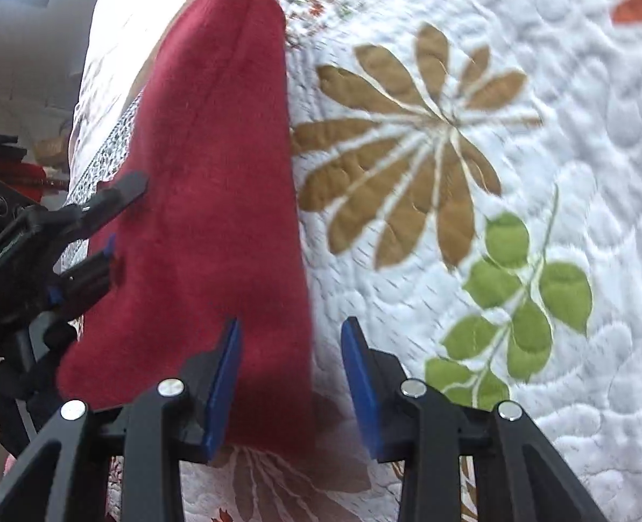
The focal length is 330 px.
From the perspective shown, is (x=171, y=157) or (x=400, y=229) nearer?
(x=400, y=229)

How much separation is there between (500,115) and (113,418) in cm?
16.2

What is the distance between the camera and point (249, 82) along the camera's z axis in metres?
0.15

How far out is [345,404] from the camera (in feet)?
0.44

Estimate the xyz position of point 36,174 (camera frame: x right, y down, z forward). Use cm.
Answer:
(-172.8, -51.7, 140.4)

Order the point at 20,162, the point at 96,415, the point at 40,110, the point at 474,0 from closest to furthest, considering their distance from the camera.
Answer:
the point at 96,415, the point at 474,0, the point at 20,162, the point at 40,110

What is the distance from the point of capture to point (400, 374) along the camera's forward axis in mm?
90

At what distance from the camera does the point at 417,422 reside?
70 millimetres

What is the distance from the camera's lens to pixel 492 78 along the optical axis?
0.345 ft

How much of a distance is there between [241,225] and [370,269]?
0.204ft

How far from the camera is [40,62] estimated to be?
126.3cm

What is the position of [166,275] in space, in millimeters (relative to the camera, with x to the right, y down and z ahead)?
(-79, 8, 157)

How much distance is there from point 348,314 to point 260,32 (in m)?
0.16

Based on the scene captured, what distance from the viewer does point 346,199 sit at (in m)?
0.14

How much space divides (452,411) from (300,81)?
0.18 m

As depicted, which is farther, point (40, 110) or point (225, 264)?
point (40, 110)

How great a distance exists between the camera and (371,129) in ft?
0.46

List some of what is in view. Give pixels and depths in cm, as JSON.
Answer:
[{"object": "sweater", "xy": [209, 195], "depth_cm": 14.9}]
